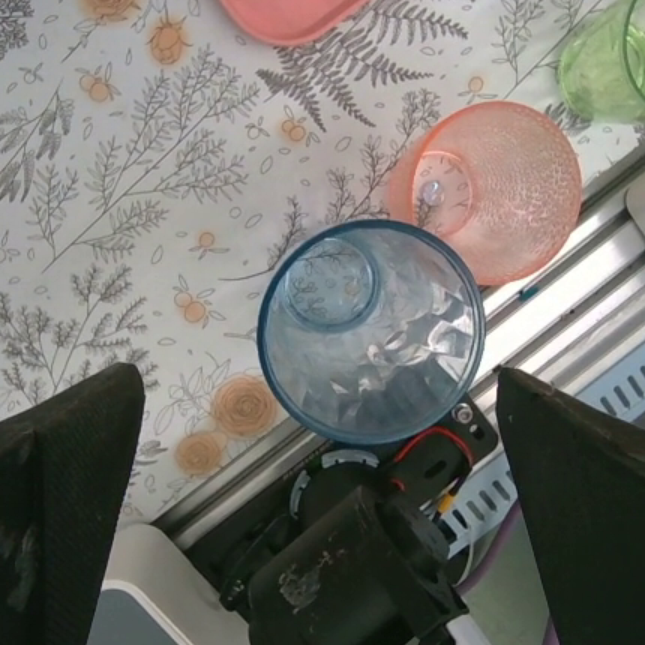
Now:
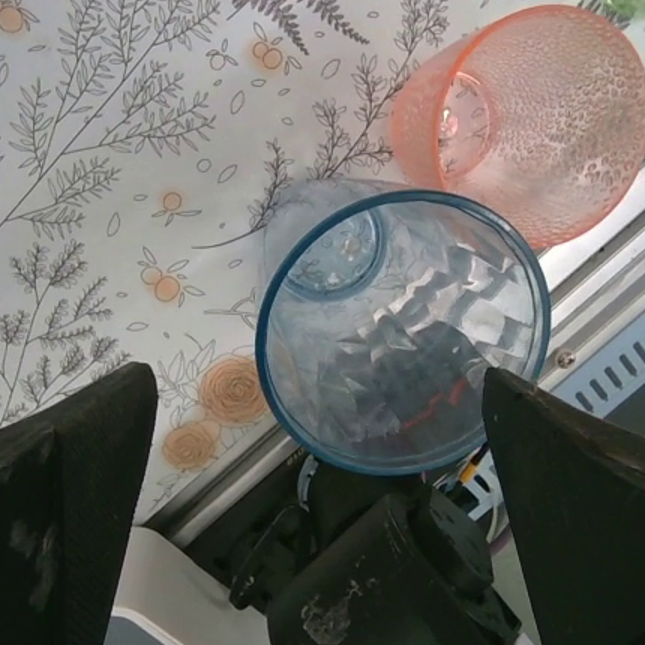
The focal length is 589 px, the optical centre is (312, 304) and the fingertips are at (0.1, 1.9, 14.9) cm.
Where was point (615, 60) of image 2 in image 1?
[555, 146]
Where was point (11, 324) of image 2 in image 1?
[63, 330]
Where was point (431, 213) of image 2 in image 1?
[412, 257]
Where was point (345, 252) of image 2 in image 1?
[346, 294]
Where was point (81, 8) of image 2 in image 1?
[153, 86]
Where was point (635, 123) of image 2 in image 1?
[570, 193]
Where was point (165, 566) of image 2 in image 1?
[167, 560]
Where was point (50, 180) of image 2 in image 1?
[111, 215]
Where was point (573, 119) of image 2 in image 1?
[531, 191]
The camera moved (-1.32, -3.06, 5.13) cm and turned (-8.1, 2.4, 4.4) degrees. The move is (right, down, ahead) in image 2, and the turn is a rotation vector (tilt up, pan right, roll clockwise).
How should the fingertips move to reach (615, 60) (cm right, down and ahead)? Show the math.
In image 1: (555, 146)
Lens distortion: small
With the camera's turn undone = (555, 146) rotated by (8.1, -2.4, -4.4) degrees = (522, 38)
Shift in x = 522 - 615 = -93 px
Pixels from centre = 522 - 312 = 210 px
Depth = (focal length × move right - pixels from centre × move ahead) / shift = (589 × (-1.32) - 210 × 5.13) / (-93) = (-777.48 - 1077.3) / (-93) = -1854.78 / (-93) = 19.9 cm
Right of the camera ≈ 10.3 cm
Down from the camera ≈ -8.4 cm
From the fingertips = (right, down, depth) - fingertips = (10.3, -8.4, 19.9) - (0.1, 1.9, 14.9) = (10.2, -10.3, 5.0) cm
Between the fingers? no
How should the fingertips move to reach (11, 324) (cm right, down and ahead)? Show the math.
In image 1: (63, 330)
Lens distortion: small
With the camera's turn undone = (63, 330) rotated by (8.1, -2.4, -4.4) degrees = (33, 267)
Shift in y = 267 - 324 = -57 px
Pixels from centre = 267 - 304 = -37 px
Depth = (focal length × move down - pixels from centre × move ahead) / shift = (589 × (-3.06) - (-37) × 5.13) / (-57) = (-1802.34 - (-189.81)) / (-57) = -1612.53 / (-57) = 28.3 cm
Right of the camera = (x - centre x) × depth / focal length = (11 - 312) × 28.3 / 589 = -14.5 cm
Down from the camera = (y - centre y) × depth / focal length = (324 - 304) × 28.3 / 589 = 1.0 cm
From the fingertips = (right, down, depth) - fingertips = (-14.5, 1.0, 28.3) - (0.1, 1.9, 14.9) = (-14.6, -0.9, 13.4) cm
Between the fingers? no
